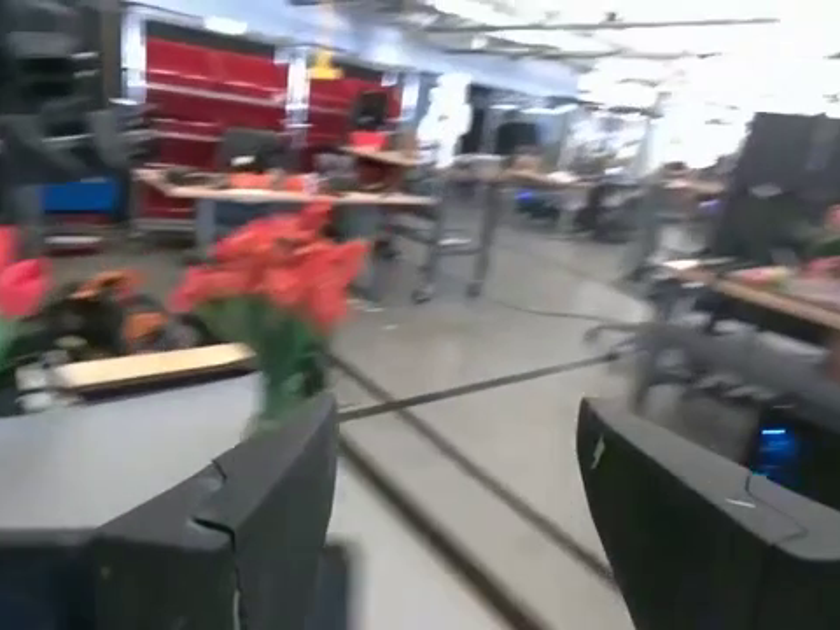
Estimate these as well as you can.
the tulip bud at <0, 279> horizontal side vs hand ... Left.
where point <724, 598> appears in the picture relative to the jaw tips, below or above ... Below.
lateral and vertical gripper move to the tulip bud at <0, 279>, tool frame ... 0.30 m left, then 0.06 m down.
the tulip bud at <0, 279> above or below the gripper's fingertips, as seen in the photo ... Above.
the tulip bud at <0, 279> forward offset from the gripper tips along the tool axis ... 0.28 m.
